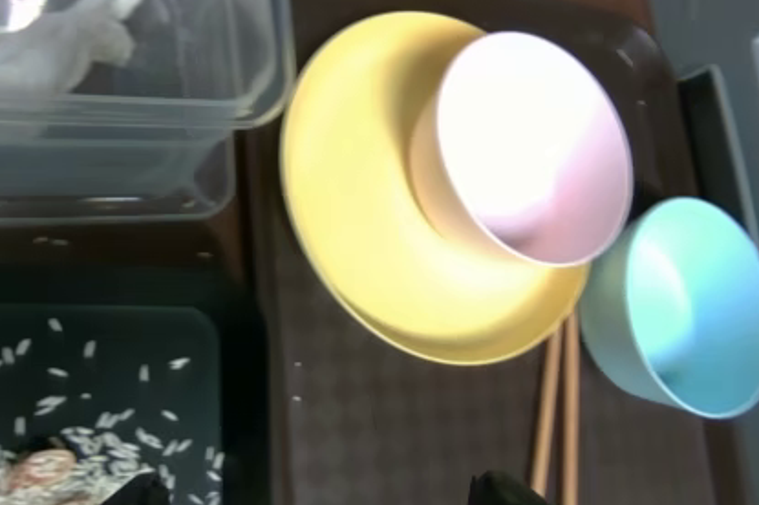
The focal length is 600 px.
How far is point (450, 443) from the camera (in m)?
0.301
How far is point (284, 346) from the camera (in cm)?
27.6
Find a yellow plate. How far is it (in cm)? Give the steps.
Position in the image: (463, 306)
Edges: (344, 30), (491, 361)
Size in the image = √((491 − 344)² + (361 − 30)²) = 362 px
True size ≈ 18.0 cm
Depth = focal length × true size / size in the image = 600 × 18.0 / 362 = 29.8 cm
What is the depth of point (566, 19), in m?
0.379
